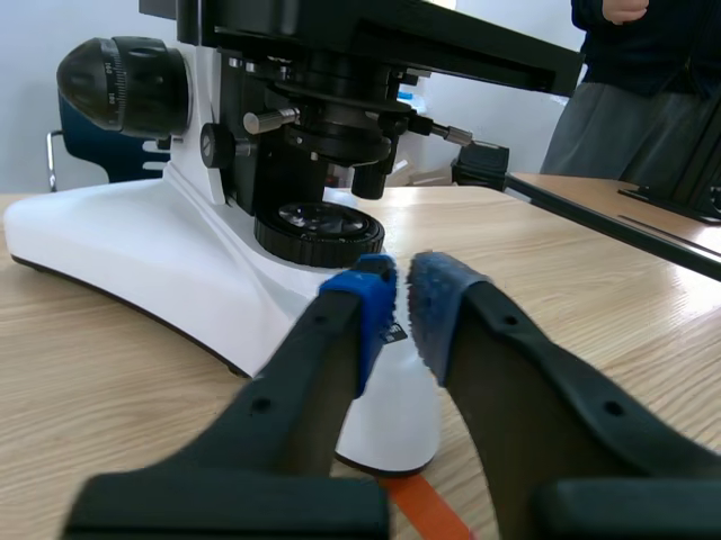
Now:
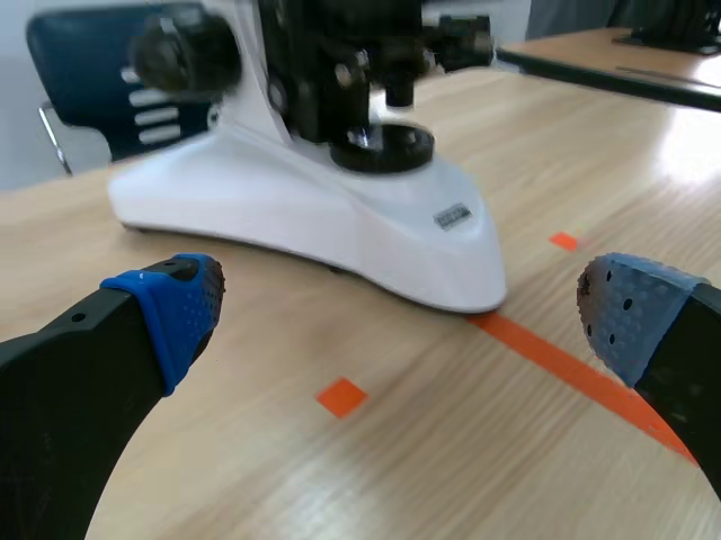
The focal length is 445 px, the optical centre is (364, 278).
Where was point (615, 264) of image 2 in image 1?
on the gripper
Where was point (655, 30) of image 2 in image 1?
[660, 191]
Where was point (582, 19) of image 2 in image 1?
[593, 167]
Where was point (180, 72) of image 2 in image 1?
[109, 99]
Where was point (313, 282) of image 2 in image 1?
[201, 379]
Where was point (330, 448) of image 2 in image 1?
out of view
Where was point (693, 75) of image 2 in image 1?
[694, 239]
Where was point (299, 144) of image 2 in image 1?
[230, 209]
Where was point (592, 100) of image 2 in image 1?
[591, 240]
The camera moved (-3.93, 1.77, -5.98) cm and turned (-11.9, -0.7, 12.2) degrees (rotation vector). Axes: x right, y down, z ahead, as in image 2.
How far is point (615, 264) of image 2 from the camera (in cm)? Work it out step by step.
Match in image 1: it moves with the camera, so can't triangulate
Depth by eye ≈ 9.5 cm
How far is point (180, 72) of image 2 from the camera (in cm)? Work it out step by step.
Match in image 1: (109, 99)
Lens distortion: small
Without the rotation = (109, 99) rotated by (11.9, 0.7, -12.2) degrees = (46, 49)
Parallax in x = 46 − 180 = -134 px
Pixels from centre = 46 − 364 = -318 px
Depth = (focal length × move right − pixels from centre × move ahead) ÷ parallax = (445 × (-3.93) − (-318) × (-5.98)) ÷ (-134) = (-1748.85 − 1901.64) ÷ (-134) = -3650.49 ÷ (-134) = 27.2 cm
